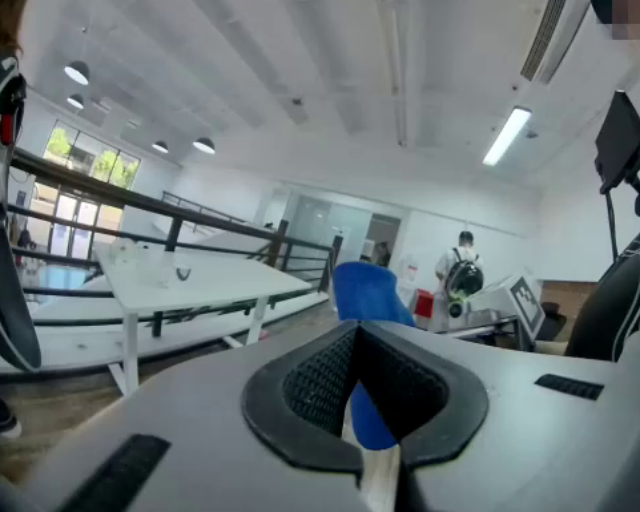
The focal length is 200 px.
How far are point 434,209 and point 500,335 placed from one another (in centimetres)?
363.8

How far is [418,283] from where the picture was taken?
3304mm

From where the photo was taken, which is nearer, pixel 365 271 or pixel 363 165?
pixel 365 271

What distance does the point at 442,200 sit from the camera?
3.09 meters

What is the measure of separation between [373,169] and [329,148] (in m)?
1.00

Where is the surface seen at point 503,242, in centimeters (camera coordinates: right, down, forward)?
(334.2, -13.2, 279.2)

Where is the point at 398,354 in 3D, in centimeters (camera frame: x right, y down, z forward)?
(3.2, 4.3, 7.9)

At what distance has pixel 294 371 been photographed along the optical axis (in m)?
0.07

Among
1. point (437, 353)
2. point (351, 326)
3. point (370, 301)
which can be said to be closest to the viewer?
point (437, 353)

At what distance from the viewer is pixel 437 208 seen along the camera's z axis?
3.13m

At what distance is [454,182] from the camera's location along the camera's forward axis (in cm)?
298.4

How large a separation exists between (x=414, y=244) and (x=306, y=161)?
103.84 inches

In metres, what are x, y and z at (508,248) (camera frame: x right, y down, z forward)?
(3.442, -0.025, 2.754)

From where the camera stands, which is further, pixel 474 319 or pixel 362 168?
pixel 362 168

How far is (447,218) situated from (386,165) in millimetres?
1521

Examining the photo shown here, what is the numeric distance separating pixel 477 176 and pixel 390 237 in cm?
205.5

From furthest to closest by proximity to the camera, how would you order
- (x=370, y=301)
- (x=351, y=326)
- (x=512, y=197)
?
(x=512, y=197)
(x=370, y=301)
(x=351, y=326)

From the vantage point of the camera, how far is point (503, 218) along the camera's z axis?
2736 millimetres

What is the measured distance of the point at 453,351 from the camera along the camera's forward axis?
7.1cm

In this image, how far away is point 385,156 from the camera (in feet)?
10.93

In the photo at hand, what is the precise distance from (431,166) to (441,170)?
0.19 meters

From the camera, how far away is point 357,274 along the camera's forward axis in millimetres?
175

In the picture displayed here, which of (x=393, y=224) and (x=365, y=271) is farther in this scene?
(x=393, y=224)
